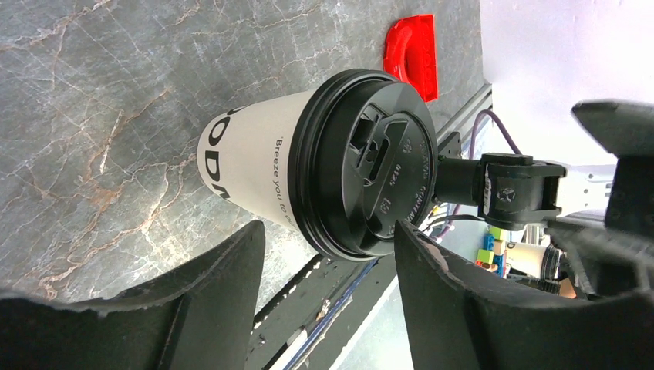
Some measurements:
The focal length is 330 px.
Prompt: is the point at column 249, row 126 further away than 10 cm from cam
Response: yes

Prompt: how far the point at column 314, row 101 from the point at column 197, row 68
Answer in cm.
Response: 11.0 cm

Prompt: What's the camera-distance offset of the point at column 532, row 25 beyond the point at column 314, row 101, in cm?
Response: 43.6 cm

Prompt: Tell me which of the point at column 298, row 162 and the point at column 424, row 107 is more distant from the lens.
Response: the point at column 424, row 107

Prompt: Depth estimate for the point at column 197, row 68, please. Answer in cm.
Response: 20.2 cm

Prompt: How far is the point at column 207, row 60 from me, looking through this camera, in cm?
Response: 20.6 cm

